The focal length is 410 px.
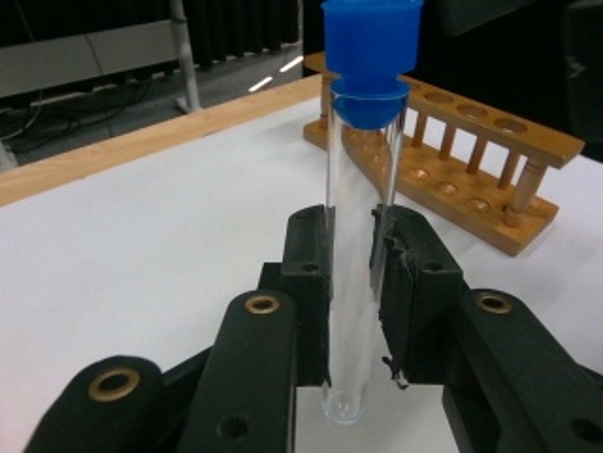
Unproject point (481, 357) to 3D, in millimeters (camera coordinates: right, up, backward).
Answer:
(27, -20, -61)

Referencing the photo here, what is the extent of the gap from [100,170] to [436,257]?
420mm

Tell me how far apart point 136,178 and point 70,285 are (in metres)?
0.130

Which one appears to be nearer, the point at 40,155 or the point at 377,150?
the point at 377,150

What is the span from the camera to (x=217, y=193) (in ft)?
1.181

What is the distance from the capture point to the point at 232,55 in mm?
2390

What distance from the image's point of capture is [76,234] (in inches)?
12.51

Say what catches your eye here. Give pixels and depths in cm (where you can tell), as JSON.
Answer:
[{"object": "blue cap", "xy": [372, 51], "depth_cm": 6.0}, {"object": "clear test tube", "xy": [353, 284]}, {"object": "wooden rack", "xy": [462, 161], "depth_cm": 37.6}]

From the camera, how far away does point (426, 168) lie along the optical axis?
0.366 meters

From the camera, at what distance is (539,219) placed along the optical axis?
0.314 m

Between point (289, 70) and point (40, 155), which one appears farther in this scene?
point (289, 70)

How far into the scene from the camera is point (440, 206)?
1.093ft

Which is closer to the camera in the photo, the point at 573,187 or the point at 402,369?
the point at 402,369

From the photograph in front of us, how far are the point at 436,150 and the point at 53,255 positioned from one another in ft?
1.103

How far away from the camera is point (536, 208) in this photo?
0.322m

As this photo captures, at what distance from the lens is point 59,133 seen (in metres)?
1.741

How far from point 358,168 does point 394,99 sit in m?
0.013

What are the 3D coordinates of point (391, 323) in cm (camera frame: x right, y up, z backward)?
(1.9, -2.0, -8.6)
